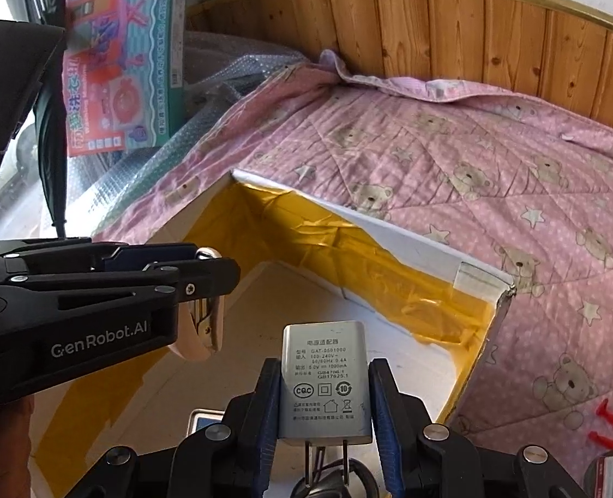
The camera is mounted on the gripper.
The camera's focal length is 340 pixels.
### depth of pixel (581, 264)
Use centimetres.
26

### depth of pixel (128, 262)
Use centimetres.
15

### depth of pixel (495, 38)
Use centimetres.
37

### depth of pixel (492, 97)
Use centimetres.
43

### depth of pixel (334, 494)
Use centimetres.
17

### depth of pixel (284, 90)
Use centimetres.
52

